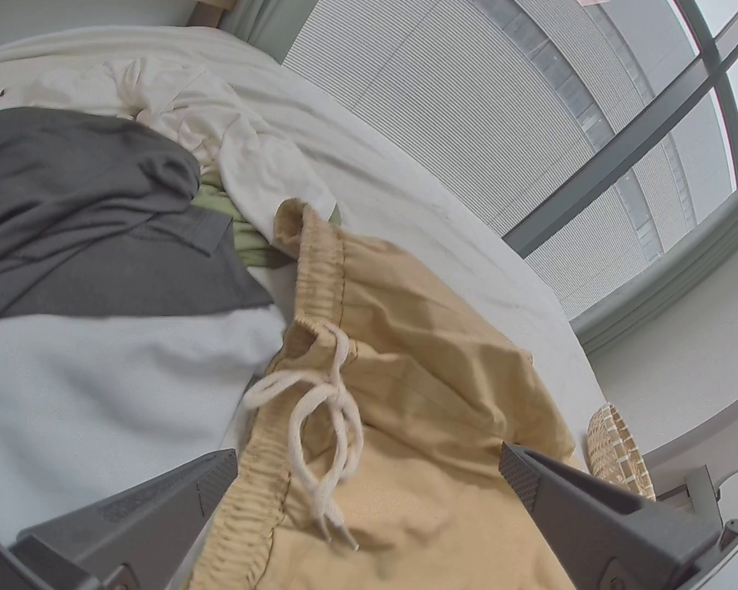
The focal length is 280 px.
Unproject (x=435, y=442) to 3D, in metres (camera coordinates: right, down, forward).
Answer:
(0.048, 0.104, 0.182)

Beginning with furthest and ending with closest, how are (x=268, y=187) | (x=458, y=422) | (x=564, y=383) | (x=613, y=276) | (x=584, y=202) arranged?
1. (x=613, y=276)
2. (x=584, y=202)
3. (x=564, y=383)
4. (x=268, y=187)
5. (x=458, y=422)

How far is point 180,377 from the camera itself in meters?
0.109

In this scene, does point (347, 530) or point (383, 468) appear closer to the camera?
point (347, 530)

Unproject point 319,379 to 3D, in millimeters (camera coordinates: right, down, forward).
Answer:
(-28, 47, 150)

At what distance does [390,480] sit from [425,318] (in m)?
0.109

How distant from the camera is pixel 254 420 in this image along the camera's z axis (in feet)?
0.463

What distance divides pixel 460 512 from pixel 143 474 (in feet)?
0.702

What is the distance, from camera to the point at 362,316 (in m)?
0.176

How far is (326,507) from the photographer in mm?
120

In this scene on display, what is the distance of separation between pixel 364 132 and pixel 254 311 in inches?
30.36

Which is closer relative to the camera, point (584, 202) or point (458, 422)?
point (458, 422)

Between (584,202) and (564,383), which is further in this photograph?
(584,202)

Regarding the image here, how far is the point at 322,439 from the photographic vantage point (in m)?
0.150

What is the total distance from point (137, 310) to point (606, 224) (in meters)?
1.763

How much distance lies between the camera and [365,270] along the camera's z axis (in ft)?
0.591

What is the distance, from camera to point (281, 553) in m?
0.098

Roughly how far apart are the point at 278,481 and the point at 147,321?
0.103 metres

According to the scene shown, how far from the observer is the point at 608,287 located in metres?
1.368

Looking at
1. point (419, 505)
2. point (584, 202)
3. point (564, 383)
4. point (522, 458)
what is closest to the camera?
point (522, 458)

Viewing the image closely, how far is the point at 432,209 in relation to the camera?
64.0cm

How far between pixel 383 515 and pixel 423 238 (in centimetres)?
41.8

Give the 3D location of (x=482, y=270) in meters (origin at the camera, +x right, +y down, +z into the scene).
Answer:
(0.251, -0.055, 0.601)
